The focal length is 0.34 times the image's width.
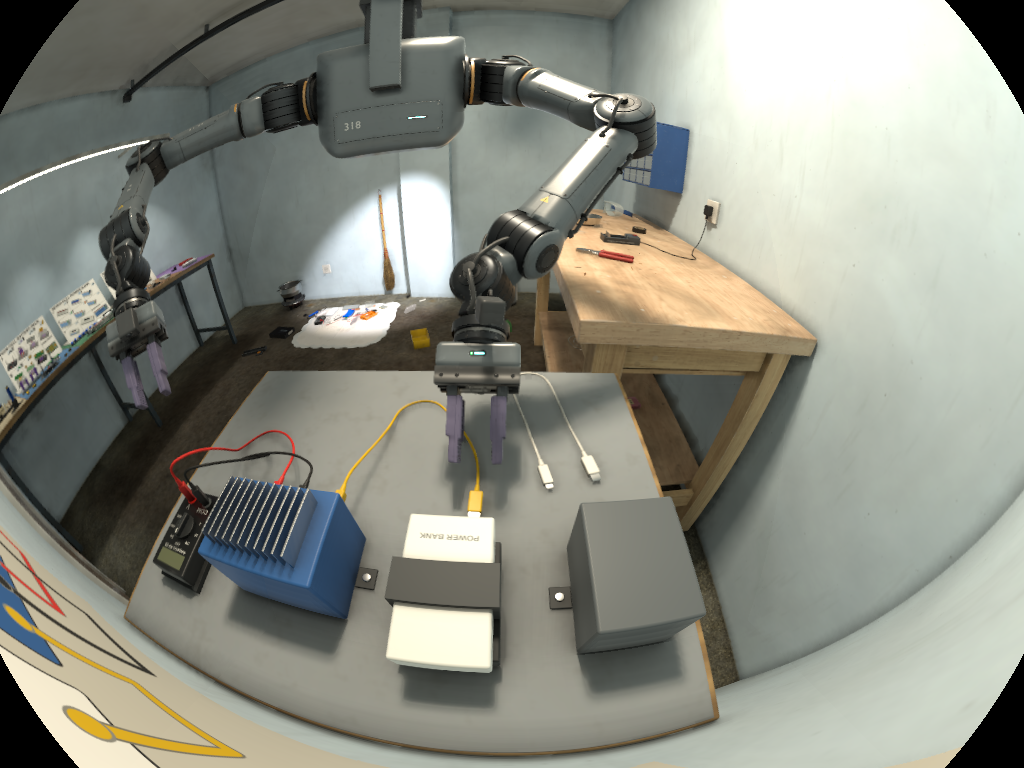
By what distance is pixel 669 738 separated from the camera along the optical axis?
0.538ft

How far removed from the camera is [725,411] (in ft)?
3.426

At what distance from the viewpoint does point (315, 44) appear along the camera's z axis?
4.960ft

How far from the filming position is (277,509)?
248 millimetres

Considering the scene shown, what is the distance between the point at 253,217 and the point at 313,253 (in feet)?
2.566

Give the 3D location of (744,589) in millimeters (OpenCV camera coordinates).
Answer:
(732, 647, 793)

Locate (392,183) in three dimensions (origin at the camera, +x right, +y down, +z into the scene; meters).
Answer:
(-0.956, -1.604, 2.362)

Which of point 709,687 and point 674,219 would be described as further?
point 674,219

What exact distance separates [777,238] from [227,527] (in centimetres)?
123.5

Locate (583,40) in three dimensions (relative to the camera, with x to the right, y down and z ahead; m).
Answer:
(0.532, -2.555, 1.656)

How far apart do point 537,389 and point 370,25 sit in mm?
780

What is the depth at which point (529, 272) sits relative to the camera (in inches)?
16.28

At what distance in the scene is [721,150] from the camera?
88.9cm

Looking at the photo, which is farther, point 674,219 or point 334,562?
point 674,219

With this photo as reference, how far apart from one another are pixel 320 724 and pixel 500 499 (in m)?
0.323

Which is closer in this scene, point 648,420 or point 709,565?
point 709,565

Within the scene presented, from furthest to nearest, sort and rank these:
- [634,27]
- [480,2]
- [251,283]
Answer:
[251,283] > [480,2] > [634,27]

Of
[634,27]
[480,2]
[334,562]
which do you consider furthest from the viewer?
[480,2]

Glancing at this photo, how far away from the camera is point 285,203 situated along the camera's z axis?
2.356 m

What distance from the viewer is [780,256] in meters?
0.721

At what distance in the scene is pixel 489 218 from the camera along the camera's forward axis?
2.577m

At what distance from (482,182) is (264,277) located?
7.628 feet

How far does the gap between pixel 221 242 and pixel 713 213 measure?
3934mm
